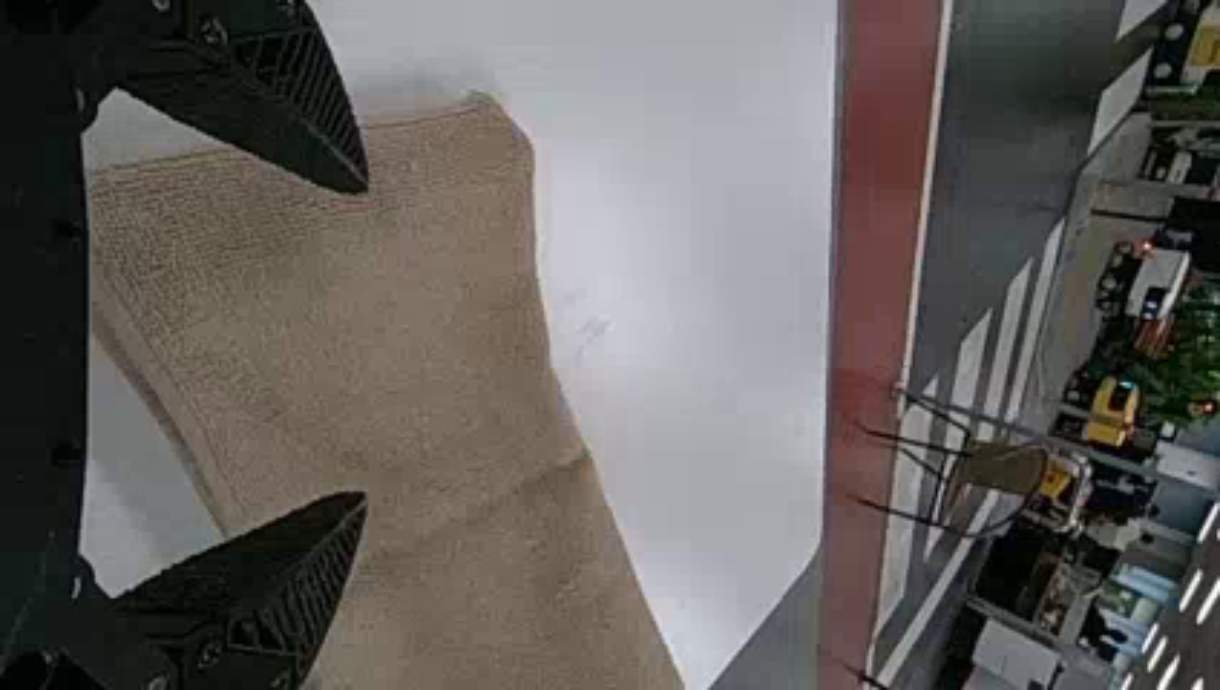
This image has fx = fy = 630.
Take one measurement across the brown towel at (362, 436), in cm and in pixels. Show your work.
Actual size ≈ 16.8 cm
Opposite edges: (195, 482), (556, 383)
Size in pixels = √((556 - 195)² + (482 - 383)²) = 374 px
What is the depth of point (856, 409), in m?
3.166
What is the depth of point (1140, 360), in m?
8.114
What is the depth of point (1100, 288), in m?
7.736
